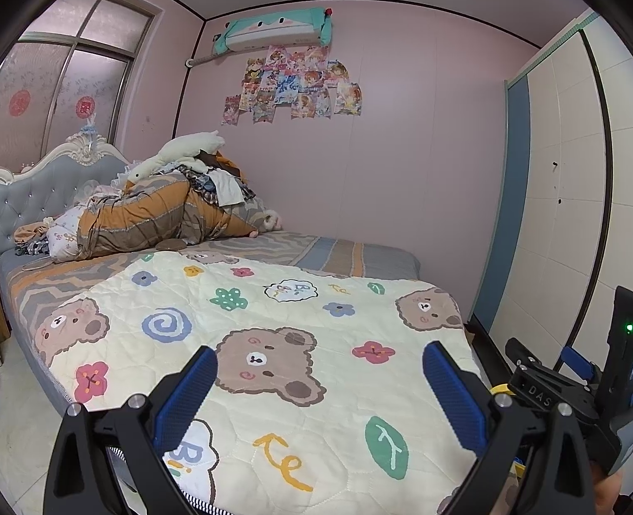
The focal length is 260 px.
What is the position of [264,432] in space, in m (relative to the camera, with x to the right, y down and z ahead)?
(-0.062, 0.204, 0.245)

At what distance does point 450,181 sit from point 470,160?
24.3cm

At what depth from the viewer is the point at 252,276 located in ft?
2.659

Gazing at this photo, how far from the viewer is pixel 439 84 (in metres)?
1.482

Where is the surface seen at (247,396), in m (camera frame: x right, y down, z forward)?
(-0.095, 0.187, 0.303)

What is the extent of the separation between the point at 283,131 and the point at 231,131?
1.676 ft

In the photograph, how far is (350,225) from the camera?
6.296 feet

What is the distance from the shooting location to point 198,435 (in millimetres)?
223

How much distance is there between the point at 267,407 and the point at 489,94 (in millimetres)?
2352

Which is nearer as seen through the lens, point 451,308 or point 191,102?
point 451,308

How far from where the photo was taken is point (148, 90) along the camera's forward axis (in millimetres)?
1603

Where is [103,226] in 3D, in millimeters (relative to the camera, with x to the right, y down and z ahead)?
(-990, -166, 878)

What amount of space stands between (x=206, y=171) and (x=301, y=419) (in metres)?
1.563

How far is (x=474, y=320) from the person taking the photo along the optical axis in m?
1.674

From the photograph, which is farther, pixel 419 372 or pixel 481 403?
pixel 419 372

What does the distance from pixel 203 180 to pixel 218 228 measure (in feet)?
1.016

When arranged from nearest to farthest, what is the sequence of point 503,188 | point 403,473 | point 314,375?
point 403,473 < point 314,375 < point 503,188

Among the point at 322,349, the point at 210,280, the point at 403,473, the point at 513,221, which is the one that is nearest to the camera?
the point at 403,473

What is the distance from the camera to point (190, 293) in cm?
58.9

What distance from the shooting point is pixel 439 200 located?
5.588ft

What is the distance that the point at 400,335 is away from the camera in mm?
545

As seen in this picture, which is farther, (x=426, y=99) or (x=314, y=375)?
(x=426, y=99)

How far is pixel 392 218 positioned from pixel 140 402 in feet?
6.242
